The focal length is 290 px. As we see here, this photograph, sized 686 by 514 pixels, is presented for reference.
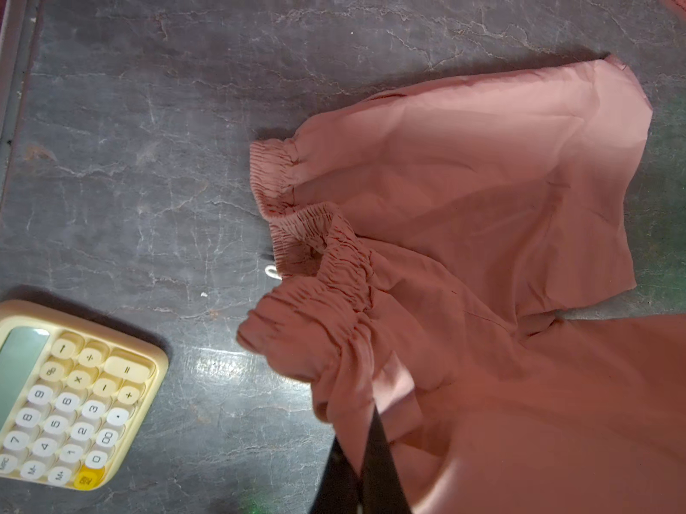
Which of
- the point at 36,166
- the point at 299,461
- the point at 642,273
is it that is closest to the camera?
the point at 36,166

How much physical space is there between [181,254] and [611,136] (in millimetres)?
511

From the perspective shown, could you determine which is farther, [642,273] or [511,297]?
[642,273]

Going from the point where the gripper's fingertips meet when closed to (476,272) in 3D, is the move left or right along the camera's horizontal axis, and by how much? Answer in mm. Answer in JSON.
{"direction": "right", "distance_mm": 153}

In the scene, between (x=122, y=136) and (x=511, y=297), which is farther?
(x=511, y=297)

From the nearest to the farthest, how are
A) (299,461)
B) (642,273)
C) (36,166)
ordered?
(36,166) < (299,461) < (642,273)

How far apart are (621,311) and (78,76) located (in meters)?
0.699

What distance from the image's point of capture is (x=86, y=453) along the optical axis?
256mm

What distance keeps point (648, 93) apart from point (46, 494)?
819 millimetres

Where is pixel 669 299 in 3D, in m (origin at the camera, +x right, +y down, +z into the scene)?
(0.532, 0.065, 0.440)

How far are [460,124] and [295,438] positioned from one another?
0.366 metres

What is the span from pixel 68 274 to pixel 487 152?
16.49 inches

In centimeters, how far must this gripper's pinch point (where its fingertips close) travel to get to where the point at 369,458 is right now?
2.4

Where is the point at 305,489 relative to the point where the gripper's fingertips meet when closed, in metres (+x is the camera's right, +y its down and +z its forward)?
(-0.047, 0.198, 0.240)

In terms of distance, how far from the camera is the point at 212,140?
27.3cm

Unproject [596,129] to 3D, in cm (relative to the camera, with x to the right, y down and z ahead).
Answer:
(31.3, -14.6, 33.8)

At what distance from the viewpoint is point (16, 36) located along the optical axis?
23.8 centimetres

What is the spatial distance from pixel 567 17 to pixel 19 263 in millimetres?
619

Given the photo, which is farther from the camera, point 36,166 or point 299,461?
point 299,461

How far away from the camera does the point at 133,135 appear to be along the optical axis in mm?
260

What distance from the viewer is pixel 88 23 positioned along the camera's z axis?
0.245 metres

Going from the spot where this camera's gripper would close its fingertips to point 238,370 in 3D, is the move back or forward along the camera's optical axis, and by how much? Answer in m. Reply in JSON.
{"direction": "forward", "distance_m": 0.207}

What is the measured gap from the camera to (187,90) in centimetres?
26.4

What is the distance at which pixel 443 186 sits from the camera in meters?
0.305

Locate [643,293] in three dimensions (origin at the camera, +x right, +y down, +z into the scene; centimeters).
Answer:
(47.1, 5.4, 42.5)

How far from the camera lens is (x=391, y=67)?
0.987 ft

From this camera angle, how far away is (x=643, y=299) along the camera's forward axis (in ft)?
1.399
